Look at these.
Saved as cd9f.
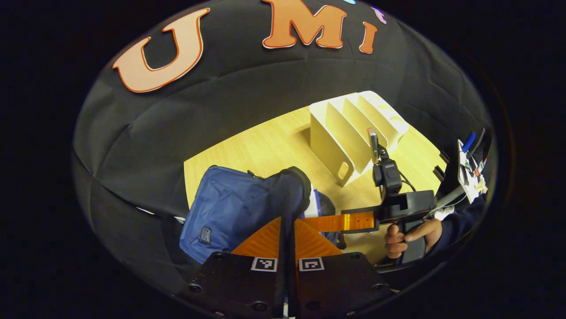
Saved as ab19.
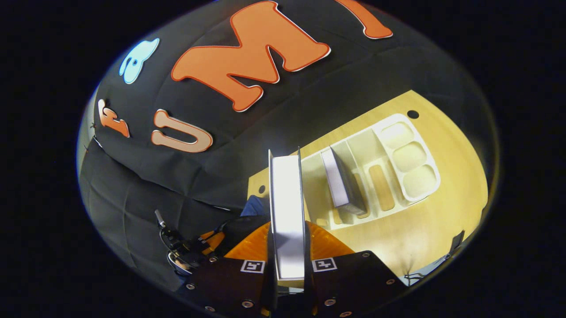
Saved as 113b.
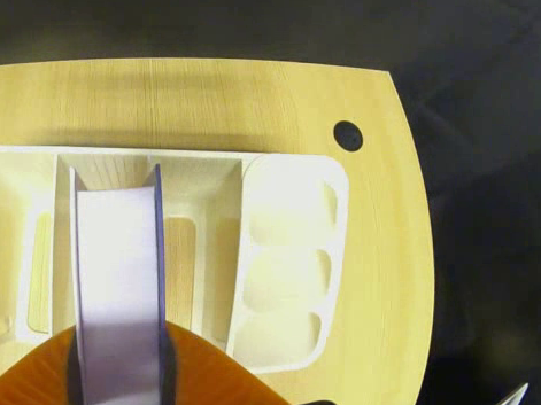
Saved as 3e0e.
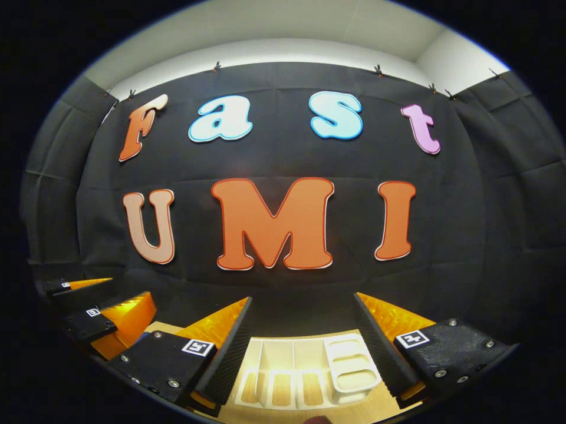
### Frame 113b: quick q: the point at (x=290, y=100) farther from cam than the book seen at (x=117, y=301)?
Yes

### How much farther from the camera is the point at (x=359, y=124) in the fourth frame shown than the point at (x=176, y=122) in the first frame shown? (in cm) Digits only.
15.6

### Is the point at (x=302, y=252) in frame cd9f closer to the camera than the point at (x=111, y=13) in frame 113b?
Yes

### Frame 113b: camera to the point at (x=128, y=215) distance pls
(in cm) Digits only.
11.7

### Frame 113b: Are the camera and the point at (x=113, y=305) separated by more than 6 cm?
Yes

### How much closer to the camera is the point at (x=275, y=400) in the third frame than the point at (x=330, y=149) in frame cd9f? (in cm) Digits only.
30.6

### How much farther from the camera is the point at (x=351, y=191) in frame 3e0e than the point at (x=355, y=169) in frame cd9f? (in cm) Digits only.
8.9

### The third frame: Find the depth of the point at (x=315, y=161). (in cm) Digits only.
33.8

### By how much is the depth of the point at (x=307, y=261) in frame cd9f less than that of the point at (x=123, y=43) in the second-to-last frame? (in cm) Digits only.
37.7

